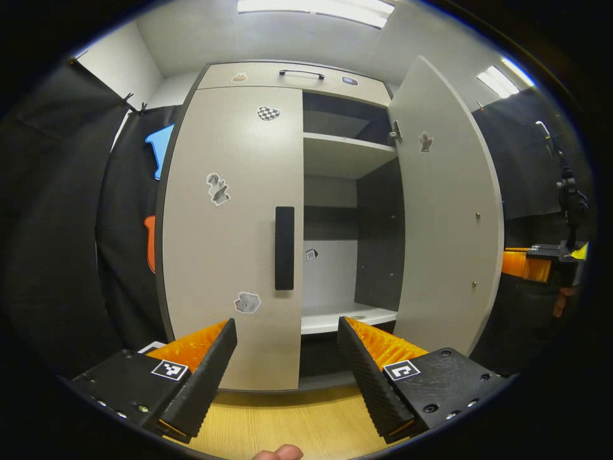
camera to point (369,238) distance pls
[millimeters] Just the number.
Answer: 612
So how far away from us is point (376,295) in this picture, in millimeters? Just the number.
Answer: 552
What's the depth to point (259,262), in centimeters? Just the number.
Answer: 32.2
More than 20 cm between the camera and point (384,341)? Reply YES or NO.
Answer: NO
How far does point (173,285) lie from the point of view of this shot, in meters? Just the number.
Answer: 0.283
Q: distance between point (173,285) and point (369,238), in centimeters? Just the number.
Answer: 54.0
